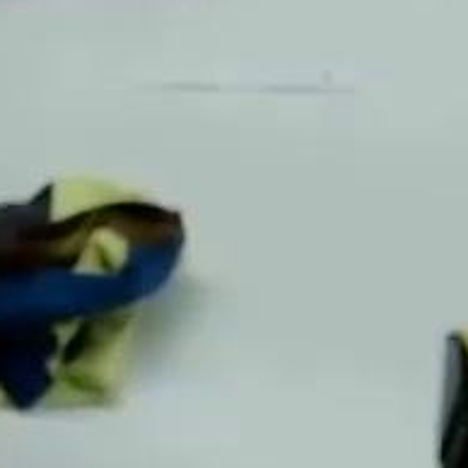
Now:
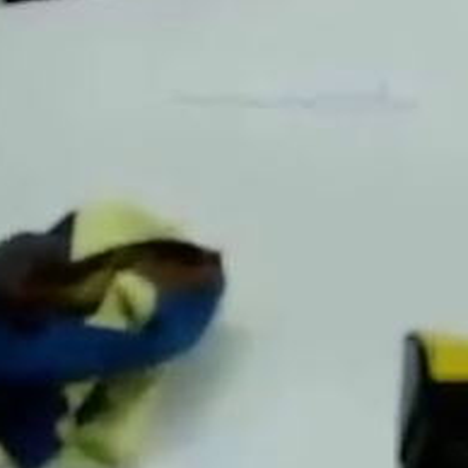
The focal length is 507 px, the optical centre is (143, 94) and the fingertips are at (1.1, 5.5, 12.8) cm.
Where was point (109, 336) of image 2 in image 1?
[91, 281]
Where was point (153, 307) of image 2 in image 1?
[125, 257]
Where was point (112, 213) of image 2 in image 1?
[84, 183]
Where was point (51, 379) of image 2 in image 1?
[42, 321]
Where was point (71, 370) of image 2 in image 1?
[59, 311]
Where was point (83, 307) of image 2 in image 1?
[65, 260]
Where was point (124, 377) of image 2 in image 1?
[105, 315]
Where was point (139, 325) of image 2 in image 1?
[115, 272]
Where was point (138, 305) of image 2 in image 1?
[113, 256]
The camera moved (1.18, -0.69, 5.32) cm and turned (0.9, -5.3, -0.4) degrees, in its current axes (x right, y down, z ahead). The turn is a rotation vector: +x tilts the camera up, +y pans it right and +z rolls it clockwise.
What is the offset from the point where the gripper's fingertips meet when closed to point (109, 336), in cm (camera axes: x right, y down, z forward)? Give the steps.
Match in image 1: (91, 281)
Lens distortion: too large to triangulate
Estimated depth ≈ 24.3 cm
Right of the camera ≈ -1.7 cm
Down from the camera ≈ 12.6 cm
From the fingertips = (right, down, depth) − fingertips = (-1.7, 12.6, 24.3) − (1.1, 5.5, 12.8) = (-2.8, 7.1, 11.5) cm
Would closing now pinch that exact spot? no
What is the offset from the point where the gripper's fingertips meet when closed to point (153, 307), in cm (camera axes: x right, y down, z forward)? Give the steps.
Match in image 1: (125, 257)
Lens distortion: too large to triangulate
Estimated depth ≈ 26.6 cm
Right of the camera ≈ 0.6 cm
Down from the camera ≈ 11.9 cm
From the fingertips = (right, down, depth) − fingertips = (0.6, 11.9, 26.6) − (1.1, 5.5, 12.8) = (-0.5, 6.4, 13.8) cm
Would closing now pinch that exact spot? no
